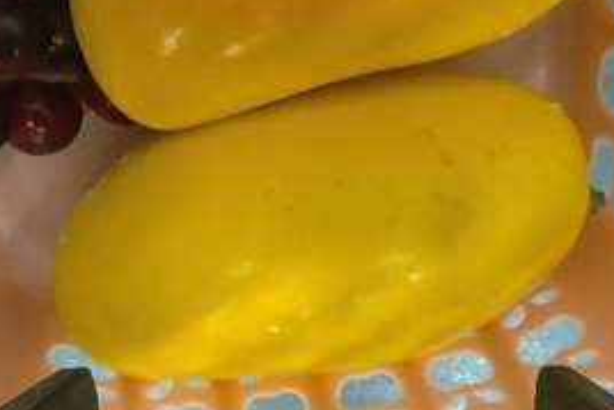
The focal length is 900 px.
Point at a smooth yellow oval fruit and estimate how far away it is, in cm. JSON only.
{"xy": [349, 225], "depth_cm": 17.0}
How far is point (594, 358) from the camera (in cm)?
19.6
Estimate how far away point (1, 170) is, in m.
0.205
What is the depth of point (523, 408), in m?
0.191
